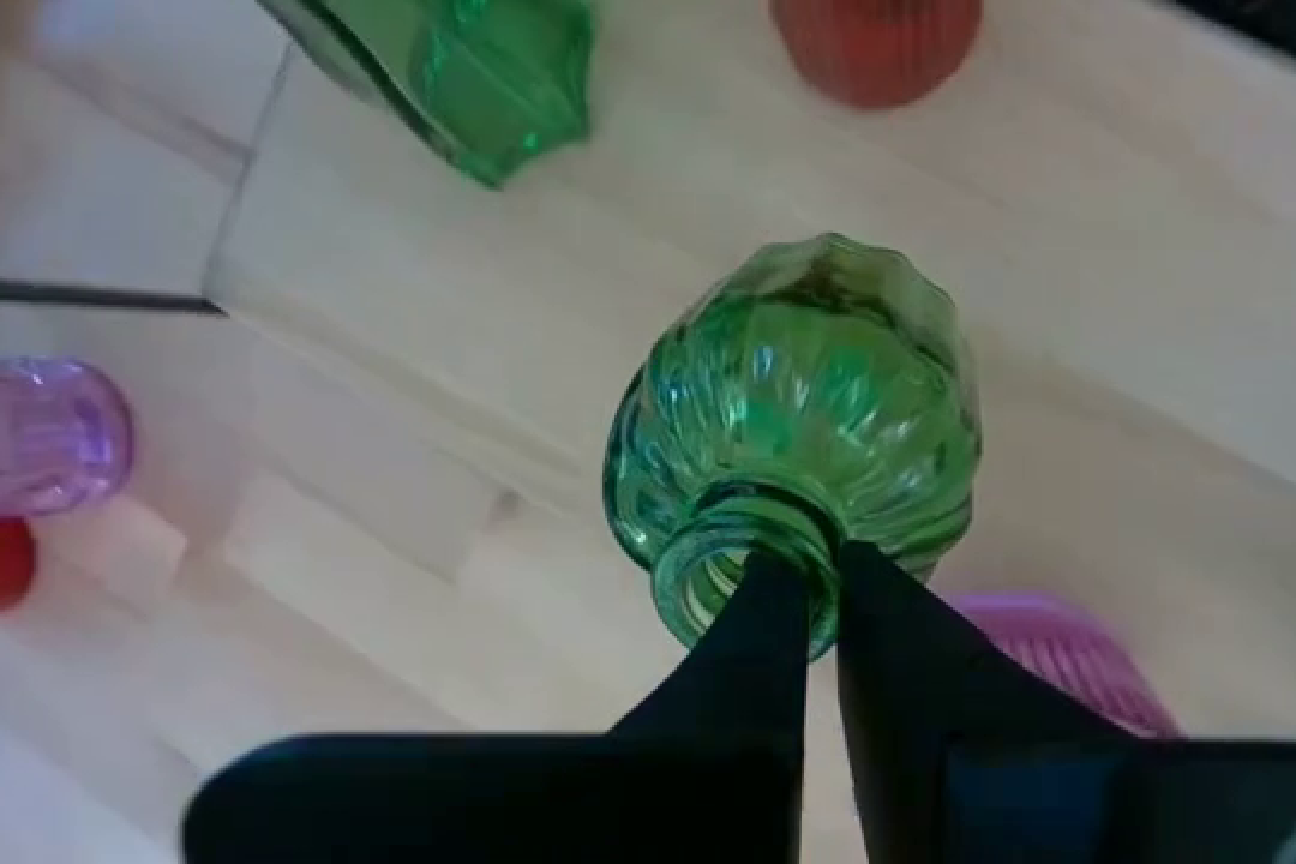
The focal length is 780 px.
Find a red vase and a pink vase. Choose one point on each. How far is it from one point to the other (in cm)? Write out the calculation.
Red vase: at (874, 49), depth ≈ 17.3 cm
Pink vase: at (49, 421), depth ≈ 30.0 cm
Offset in the image plane ≈ 31.0 cm
Depth offset = 30.0 − 17.3 = 12.7 cm
Total distance = √(offset in the image plane² + depth offset²) = √(31.0² + 12.7²) = 33.5 cm
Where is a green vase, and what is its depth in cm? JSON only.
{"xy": [795, 430], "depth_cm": 11.5}
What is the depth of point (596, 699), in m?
0.295
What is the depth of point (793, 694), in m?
0.064
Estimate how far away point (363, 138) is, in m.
0.240
